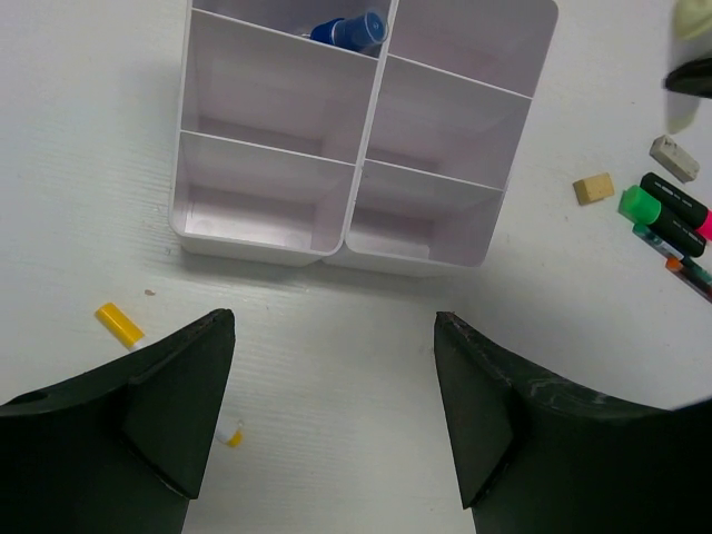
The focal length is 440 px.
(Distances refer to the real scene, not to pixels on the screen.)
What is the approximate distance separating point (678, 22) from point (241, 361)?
0.900 feet

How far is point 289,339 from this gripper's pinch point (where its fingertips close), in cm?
16.6

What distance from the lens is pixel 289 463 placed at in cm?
29.9

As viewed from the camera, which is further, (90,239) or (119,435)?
(90,239)

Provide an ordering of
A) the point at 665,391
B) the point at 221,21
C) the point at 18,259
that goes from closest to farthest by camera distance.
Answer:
1. the point at 221,21
2. the point at 18,259
3. the point at 665,391

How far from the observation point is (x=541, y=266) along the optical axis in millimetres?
382

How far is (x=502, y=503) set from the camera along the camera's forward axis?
0.085m

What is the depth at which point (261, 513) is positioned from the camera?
29.0cm

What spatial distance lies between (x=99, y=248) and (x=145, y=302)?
4.4 centimetres

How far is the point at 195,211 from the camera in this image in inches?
11.60

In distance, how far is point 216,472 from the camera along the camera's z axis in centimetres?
28.5

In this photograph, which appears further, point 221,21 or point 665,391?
point 665,391

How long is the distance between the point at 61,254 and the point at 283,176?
5.85 inches

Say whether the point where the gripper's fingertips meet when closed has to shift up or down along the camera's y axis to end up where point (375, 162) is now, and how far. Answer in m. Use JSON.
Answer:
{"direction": "up", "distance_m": 0.077}

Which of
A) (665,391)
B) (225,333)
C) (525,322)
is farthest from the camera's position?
(665,391)

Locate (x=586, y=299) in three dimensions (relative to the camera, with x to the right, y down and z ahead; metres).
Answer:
(0.217, 0.026, 0.394)

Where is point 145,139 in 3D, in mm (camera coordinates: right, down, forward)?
(-137, -89, 294)

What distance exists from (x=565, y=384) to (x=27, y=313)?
29.6 cm

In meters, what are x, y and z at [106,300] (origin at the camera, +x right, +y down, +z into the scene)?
(-0.154, 0.019, 0.276)

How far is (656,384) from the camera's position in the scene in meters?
0.409

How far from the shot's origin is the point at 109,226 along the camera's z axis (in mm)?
281

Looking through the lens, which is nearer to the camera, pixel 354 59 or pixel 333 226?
pixel 354 59

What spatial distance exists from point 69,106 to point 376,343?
264 millimetres

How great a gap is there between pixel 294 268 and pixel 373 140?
0.112 meters

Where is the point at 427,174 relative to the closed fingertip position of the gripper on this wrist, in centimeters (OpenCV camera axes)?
(5.2, -7.3, 10.3)

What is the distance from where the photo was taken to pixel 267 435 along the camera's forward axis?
29.7 centimetres

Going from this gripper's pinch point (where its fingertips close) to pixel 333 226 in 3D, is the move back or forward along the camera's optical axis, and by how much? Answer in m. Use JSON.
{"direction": "forward", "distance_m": 0.117}
